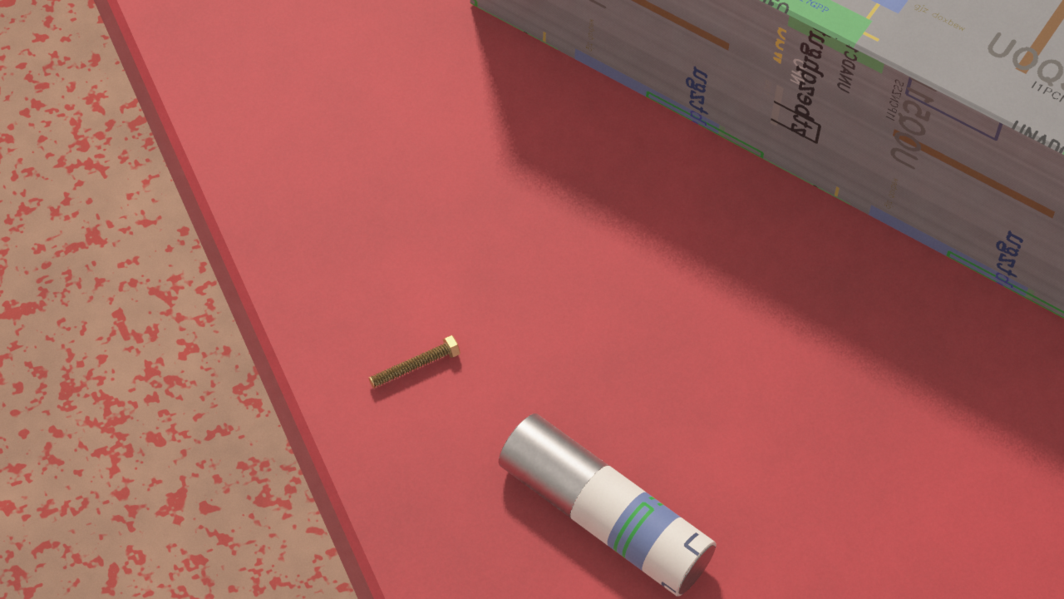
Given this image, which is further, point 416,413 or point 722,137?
point 722,137

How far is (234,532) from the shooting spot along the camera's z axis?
4.984ft

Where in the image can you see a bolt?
(416, 362)

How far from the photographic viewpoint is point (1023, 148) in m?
0.49

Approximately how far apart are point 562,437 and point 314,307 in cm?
7.1

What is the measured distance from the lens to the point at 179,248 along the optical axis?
1.64 meters

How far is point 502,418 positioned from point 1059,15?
15.4 centimetres

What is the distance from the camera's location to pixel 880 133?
0.52m

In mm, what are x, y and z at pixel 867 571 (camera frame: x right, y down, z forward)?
(73, 59, 496)

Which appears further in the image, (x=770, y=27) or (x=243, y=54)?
(x=243, y=54)

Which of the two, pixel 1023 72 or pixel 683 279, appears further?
pixel 683 279

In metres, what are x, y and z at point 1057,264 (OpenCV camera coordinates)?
(0.120, -0.008, 0.516)

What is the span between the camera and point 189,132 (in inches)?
21.84

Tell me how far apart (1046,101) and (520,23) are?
0.14 metres

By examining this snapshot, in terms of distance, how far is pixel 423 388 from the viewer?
20.39 inches

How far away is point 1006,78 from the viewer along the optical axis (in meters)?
0.50

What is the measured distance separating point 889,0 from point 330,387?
15.4 cm

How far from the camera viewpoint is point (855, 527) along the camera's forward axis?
50.1cm
